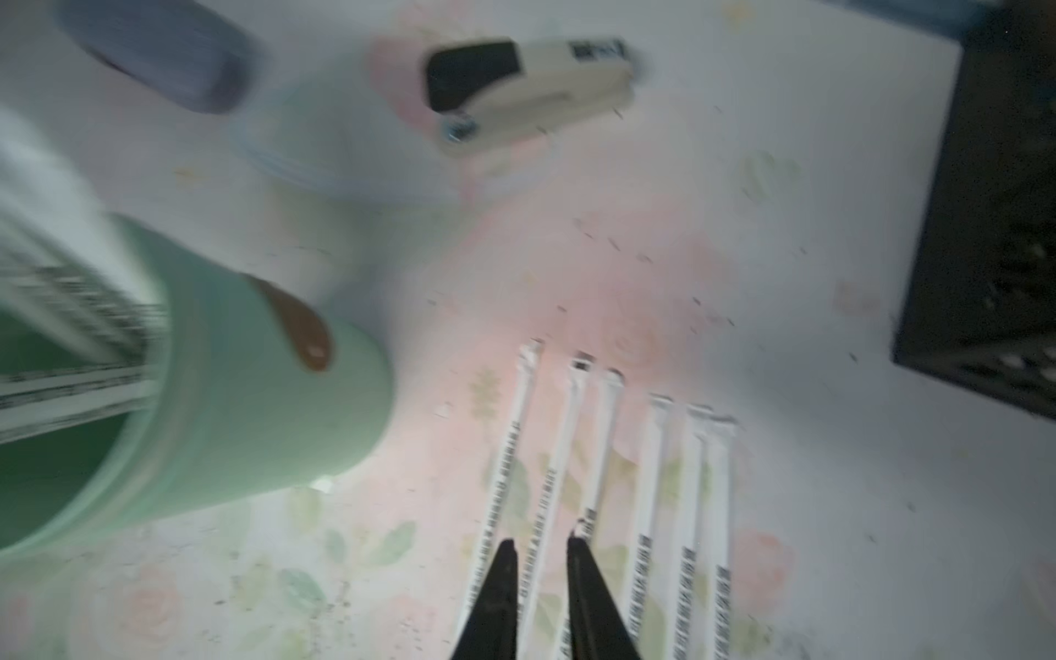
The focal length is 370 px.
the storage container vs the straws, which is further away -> The straws
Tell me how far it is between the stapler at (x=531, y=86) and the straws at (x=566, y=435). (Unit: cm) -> 23 cm
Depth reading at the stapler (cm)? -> 26 cm
